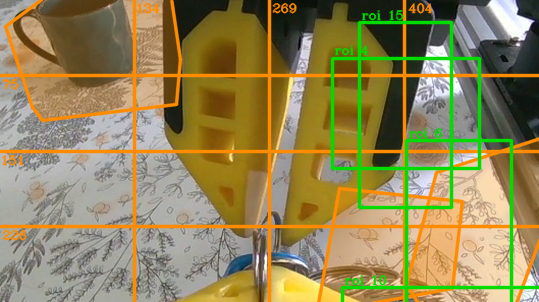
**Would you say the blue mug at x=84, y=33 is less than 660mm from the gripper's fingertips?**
yep

